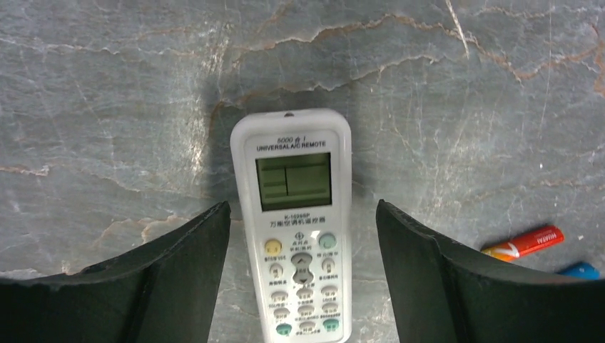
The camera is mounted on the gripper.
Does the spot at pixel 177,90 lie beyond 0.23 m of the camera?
No.
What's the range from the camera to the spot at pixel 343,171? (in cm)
That's 12.9 cm.
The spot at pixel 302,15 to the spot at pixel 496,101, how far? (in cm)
About 9.9 cm.
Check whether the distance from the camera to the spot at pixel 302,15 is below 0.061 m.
No.
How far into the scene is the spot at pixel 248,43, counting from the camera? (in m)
Around 0.126 m.
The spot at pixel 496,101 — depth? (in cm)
Roughly 14.5 cm.
